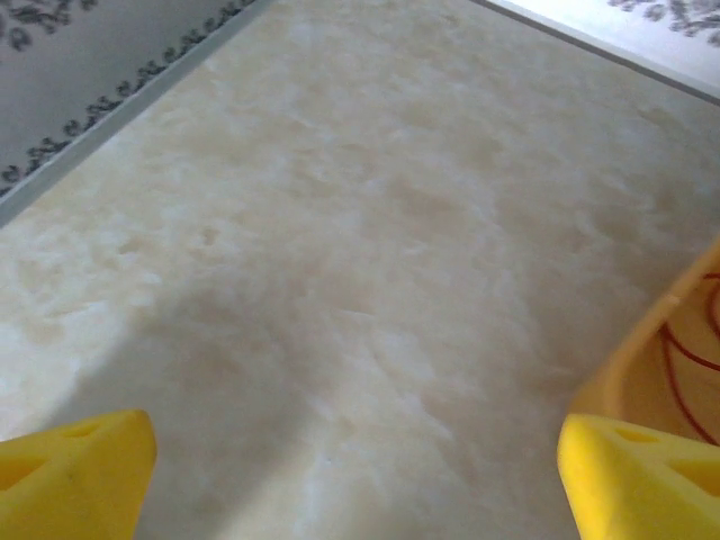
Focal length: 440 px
How much distance separates the camera from the orange tray at <647, 360> in centimetres? Roughly is fine.
Depth: 27 cm.
Tell me the distance between the surface at <187, 216> and the orange tray at <647, 360>. [centimetres] Roughly is fine.
Roughly 31 cm.
Which one is deeper in the image, the surface at <227, 425> or the surface at <630, 27>?
My answer is the surface at <630, 27>.
Depth estimate for the surface at <493, 455>, please. [centimetres] Roughly is fine.
It's 24 cm away.
How far does the camera sit from the surface at <187, 216> in centimetres? Roughly is fine.
Approximately 29 cm.
How far off is the surface at <524, 437> from whoever took this picture in centimetres? Roughly is fine.
The surface at <524, 437> sits about 25 cm away.
Please report the distance between the lens and the surface at <23, 475>. [centimetres] Roughly is fine.
I'd say 7 cm.
